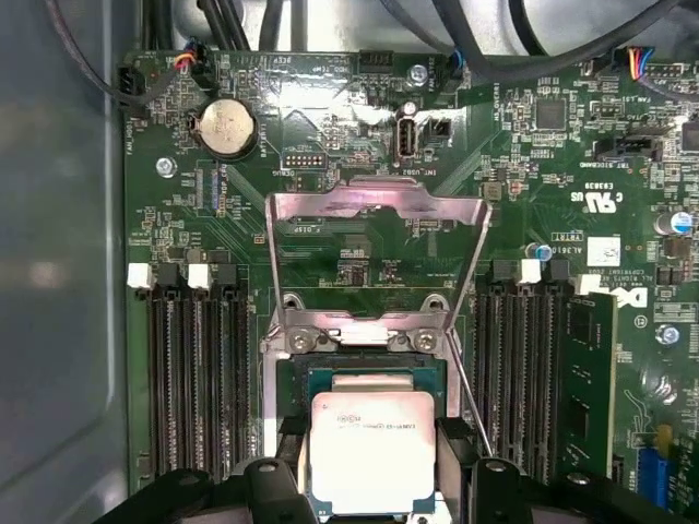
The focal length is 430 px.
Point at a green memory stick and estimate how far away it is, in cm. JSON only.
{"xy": [590, 377], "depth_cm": 14.9}
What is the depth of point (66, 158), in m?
0.135
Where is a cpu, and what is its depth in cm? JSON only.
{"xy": [371, 448], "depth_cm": 14.6}
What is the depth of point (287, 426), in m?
0.137
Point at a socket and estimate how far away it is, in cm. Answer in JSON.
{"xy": [291, 384], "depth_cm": 16.7}
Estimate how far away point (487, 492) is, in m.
0.095
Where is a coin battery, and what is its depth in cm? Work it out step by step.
Position in the image: (227, 124)
Edge pixels: (205, 106), (246, 147)
Apparent span = sqrt((246 - 205)^2 + (147 - 106)^2) = 58 px
True span ≈ 2.1 cm
Distance from the camera = focal length * true span / apparent span = 430 * 2.1 / 58 = 15.6 cm
